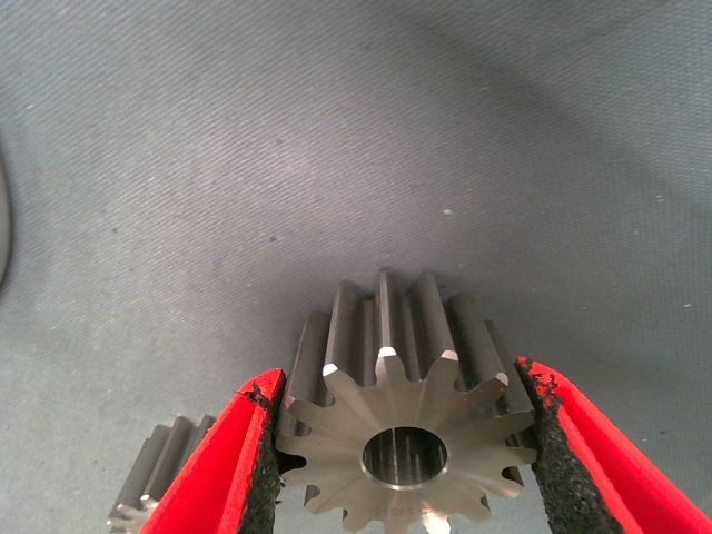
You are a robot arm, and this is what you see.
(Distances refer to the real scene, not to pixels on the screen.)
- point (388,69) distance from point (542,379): 6 centimeters.
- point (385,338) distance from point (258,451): 3 centimeters.
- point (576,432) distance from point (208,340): 9 centimeters.
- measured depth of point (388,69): 7 centimeters.
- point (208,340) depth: 11 centimeters.
